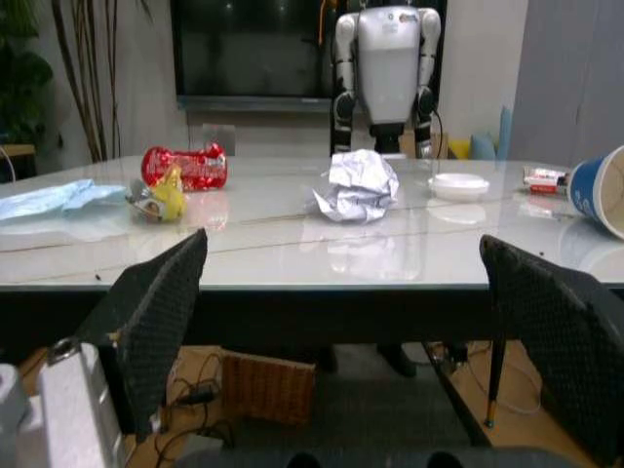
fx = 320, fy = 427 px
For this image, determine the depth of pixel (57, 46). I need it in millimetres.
2295 mm
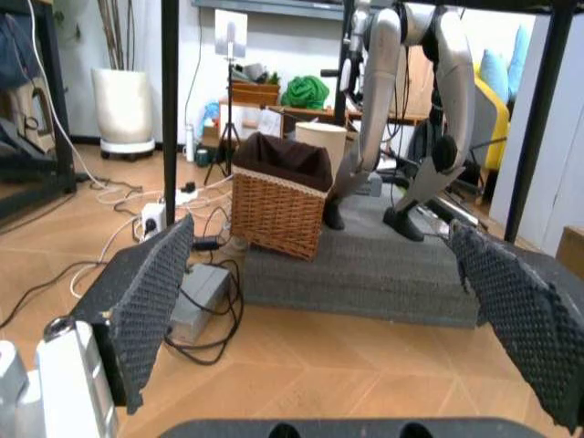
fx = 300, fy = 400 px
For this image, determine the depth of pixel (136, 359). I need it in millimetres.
78 mm
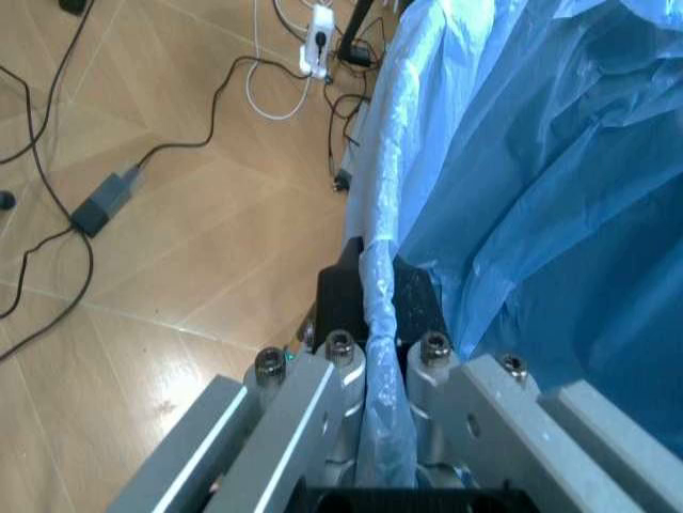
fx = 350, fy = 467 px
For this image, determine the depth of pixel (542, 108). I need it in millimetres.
174 mm
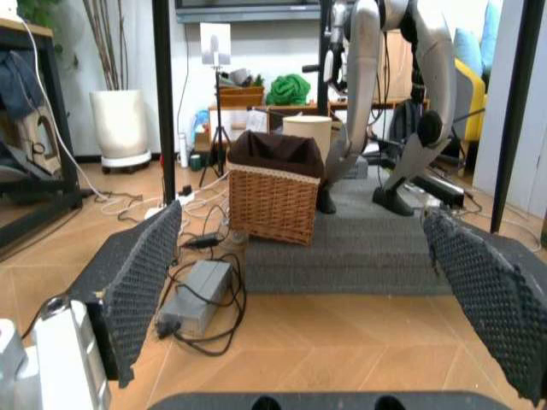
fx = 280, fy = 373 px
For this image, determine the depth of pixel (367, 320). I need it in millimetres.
822 mm
